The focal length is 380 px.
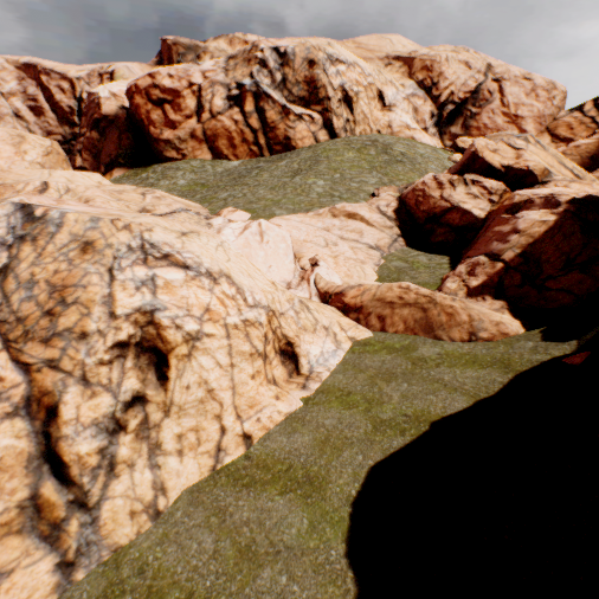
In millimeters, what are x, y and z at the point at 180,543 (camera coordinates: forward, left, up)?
(8305, 2408, -4975)

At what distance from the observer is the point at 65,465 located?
8.00m

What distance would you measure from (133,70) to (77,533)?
70.0 metres

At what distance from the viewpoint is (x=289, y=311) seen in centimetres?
1315

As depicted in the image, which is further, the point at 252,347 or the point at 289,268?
the point at 289,268

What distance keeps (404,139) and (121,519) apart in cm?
5325

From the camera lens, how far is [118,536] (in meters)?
8.54

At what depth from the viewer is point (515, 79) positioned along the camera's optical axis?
59.3 meters

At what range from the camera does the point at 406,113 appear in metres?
55.9

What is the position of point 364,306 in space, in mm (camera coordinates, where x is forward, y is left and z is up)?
(15426, -2676, -227)

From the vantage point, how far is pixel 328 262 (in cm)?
1951

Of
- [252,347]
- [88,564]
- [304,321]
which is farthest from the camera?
[304,321]

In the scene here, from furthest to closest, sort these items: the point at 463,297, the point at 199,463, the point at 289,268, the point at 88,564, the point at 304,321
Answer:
the point at 289,268
the point at 463,297
the point at 304,321
the point at 199,463
the point at 88,564

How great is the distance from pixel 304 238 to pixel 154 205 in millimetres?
11067

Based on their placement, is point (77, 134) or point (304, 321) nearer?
point (304, 321)

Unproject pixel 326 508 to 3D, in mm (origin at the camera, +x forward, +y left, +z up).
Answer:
(8318, -590, -4354)

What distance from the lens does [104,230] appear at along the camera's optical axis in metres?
9.67

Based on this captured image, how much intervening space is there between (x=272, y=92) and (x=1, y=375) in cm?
4561

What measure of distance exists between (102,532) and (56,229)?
7047 millimetres

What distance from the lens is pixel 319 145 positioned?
45.4 meters

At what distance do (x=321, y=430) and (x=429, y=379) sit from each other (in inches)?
145

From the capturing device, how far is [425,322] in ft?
45.8

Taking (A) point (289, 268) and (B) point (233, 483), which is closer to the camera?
(B) point (233, 483)
